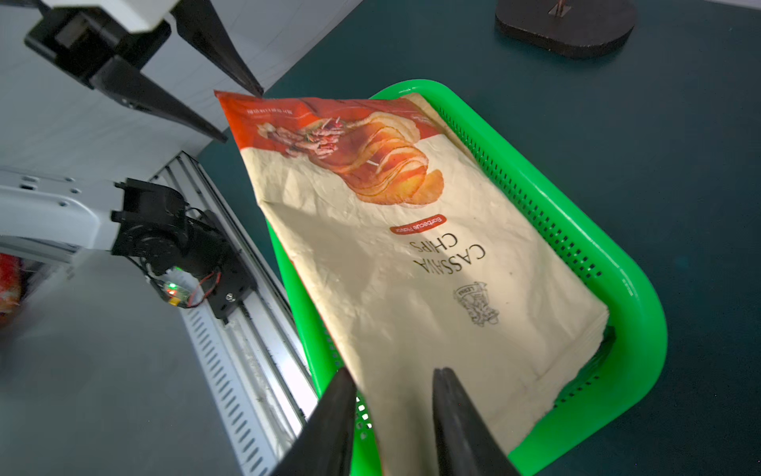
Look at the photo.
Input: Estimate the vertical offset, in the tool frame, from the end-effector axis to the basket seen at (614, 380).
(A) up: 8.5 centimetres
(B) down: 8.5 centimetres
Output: (B) down: 8.5 centimetres
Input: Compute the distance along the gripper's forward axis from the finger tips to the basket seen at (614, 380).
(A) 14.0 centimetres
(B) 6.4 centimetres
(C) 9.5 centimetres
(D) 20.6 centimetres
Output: (B) 6.4 centimetres
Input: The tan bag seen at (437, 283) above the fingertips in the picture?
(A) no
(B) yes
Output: (B) yes
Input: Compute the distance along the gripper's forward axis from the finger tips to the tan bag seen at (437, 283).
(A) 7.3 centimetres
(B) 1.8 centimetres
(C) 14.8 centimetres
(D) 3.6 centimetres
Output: (A) 7.3 centimetres
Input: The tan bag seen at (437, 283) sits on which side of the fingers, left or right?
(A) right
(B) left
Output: (A) right
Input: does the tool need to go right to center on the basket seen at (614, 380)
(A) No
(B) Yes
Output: (B) Yes
